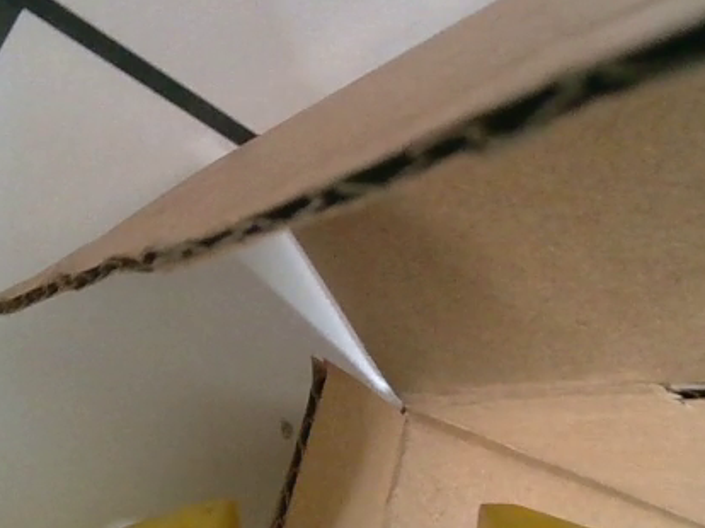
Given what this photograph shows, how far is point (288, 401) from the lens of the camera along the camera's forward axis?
0.118 m

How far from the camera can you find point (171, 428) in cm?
10.4

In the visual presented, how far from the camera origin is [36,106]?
0.097m

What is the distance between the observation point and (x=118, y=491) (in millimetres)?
98

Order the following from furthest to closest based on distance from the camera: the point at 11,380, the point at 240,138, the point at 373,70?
the point at 373,70 → the point at 240,138 → the point at 11,380

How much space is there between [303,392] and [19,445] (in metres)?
0.048

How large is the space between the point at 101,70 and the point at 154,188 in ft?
0.063

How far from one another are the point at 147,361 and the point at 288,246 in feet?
0.109

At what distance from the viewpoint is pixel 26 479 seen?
0.296 feet

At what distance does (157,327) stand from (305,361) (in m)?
0.029

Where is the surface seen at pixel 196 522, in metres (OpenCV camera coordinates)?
(-0.020, 0.032, 0.083)

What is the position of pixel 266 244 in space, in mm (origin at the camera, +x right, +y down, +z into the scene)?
(-15, -3, 119)

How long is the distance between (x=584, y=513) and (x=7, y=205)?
0.144 metres

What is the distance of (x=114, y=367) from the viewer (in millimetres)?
100

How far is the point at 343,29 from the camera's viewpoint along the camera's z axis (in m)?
0.136

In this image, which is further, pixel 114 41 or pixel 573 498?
pixel 573 498

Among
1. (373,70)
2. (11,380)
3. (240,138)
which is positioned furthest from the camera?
(373,70)

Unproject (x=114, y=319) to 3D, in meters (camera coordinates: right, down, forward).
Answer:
(-0.036, 0.008, 0.100)

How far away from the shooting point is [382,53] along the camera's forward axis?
142 mm

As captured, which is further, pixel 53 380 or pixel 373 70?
pixel 373 70

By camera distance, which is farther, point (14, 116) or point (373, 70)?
point (373, 70)

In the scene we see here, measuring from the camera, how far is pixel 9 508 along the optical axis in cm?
8.8

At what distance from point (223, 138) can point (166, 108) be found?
11 millimetres
